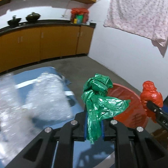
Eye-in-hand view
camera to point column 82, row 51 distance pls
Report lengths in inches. 73.5 inches
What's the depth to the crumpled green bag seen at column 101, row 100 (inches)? 3.9 inches
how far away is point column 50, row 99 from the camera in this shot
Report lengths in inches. 9.2 inches
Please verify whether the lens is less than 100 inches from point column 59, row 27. Yes
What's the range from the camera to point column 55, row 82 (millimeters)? 284 millimeters
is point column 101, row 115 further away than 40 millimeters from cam Yes
